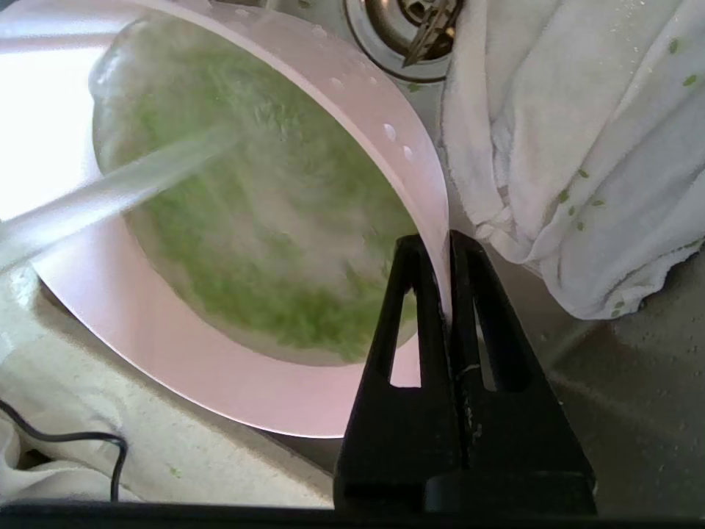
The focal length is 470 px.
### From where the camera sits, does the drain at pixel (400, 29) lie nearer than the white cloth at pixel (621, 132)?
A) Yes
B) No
B) No

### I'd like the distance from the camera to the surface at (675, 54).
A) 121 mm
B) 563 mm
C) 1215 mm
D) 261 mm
D) 261 mm

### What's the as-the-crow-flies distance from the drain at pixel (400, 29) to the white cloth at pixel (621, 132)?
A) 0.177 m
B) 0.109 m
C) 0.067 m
A) 0.177 m

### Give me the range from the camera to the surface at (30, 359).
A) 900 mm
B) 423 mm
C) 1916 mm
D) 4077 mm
B) 423 mm

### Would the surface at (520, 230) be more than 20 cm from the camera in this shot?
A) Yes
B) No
A) Yes

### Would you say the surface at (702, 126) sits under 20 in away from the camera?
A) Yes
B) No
A) Yes

